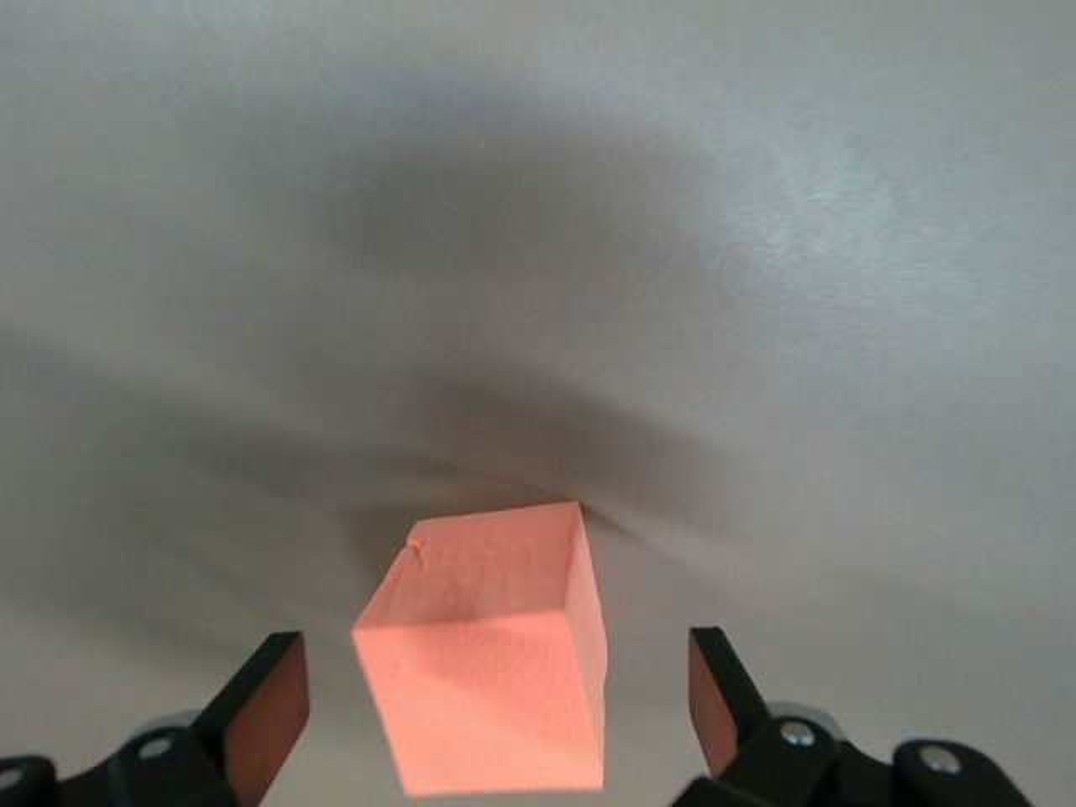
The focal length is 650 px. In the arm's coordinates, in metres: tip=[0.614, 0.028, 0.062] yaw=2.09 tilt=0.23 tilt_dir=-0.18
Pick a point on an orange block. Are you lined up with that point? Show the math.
Orange block: pixel (479, 634)
Spot straight below the gripper: (504, 627)
Error right in the picture ~ -0.006 m
Error up in the picture ~ -0.002 m
Picture right, in the arm's axes = (cos(yaw), sin(yaw)) = (cos(2.09), sin(2.09)) = (-0.496, 0.868)
Picture up, in the arm's axes = (-sin(yaw), cos(yaw)) = (-0.868, -0.496)
Move = error right * picture right + error up * picture up = -0.006 * (-0.496, 0.868) + (-0.002) * (-0.868, -0.496) = (0.005, -0.004) m
Target = tip + move = (0.614, 0.028) + (0.005, -0.004) = (0.619, 0.024) m
Length of the move = sqrt(0.005**2 + (-0.004)**2) = 0.006 m
Lined up (within 0.02 m)? 0.006 < 0.02, so yes
